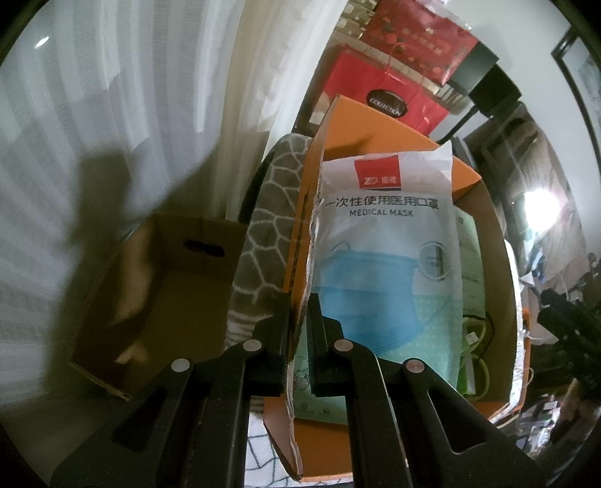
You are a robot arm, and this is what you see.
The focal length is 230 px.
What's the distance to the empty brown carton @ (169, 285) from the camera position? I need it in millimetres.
I'd estimate 439mm.
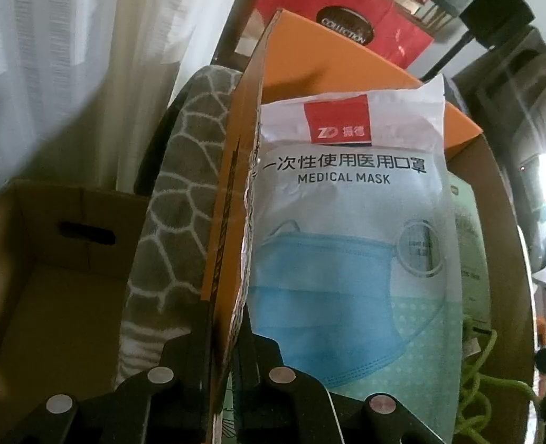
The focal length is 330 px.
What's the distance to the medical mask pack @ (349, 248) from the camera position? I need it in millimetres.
I'd estimate 178mm.
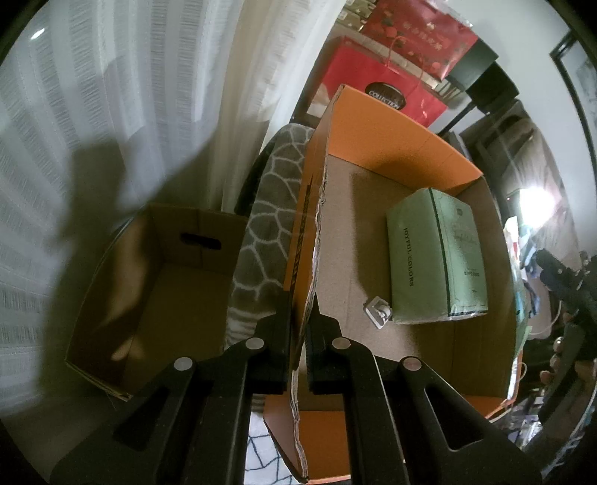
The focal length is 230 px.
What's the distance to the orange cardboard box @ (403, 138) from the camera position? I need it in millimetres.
I'd estimate 226mm.
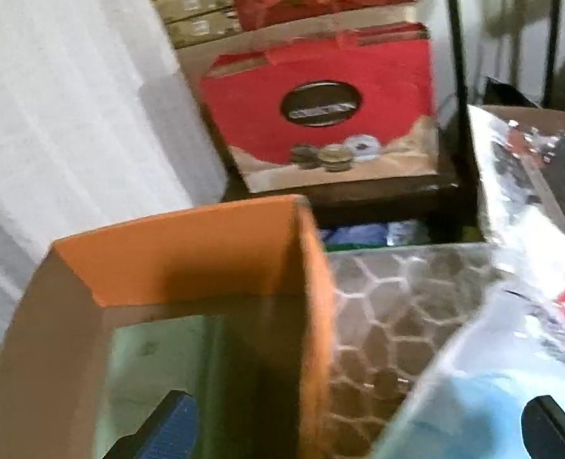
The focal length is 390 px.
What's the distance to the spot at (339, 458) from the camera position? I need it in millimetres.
I'd estimate 209mm.
